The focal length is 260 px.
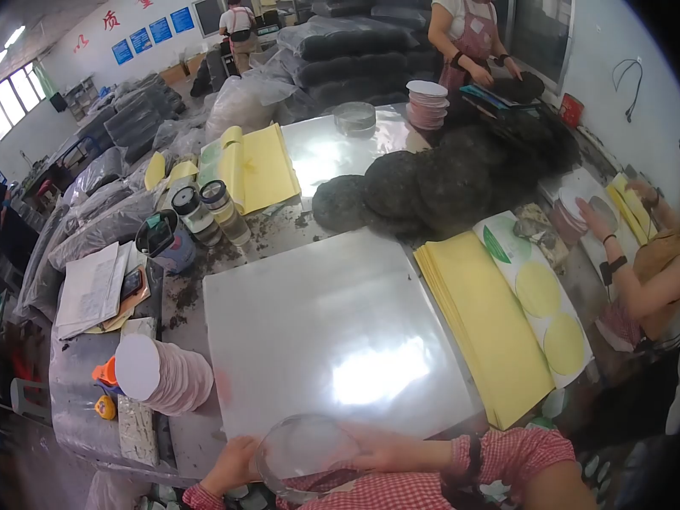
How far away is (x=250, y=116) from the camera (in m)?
1.68

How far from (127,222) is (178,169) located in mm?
286

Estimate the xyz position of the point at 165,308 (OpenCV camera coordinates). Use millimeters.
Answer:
(-479, 150, 591)

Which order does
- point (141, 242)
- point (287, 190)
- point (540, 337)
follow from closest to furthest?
point (540, 337) < point (141, 242) < point (287, 190)

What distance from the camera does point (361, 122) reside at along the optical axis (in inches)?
35.35

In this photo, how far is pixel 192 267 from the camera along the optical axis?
658 millimetres

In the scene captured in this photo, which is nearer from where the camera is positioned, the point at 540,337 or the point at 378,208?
the point at 540,337

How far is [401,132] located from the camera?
0.91 m

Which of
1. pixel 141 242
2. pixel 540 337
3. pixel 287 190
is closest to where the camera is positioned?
pixel 540 337

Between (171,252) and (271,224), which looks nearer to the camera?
(171,252)

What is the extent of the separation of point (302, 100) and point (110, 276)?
155.7 centimetres

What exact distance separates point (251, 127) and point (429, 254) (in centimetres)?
180.6

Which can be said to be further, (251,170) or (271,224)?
(251,170)

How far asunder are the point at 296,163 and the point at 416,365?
70.1cm

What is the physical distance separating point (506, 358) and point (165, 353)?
706 millimetres

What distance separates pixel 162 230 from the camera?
0.62 m

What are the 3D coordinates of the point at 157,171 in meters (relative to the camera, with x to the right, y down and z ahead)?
(-0.665, -0.313, 0.754)

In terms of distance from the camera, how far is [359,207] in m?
0.69

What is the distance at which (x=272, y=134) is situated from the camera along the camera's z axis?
93.2cm

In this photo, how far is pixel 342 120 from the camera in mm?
910

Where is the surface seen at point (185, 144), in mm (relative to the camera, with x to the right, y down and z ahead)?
(-1302, -960, 1799)

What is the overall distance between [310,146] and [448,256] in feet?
1.99

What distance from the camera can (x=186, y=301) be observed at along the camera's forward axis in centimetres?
60.2
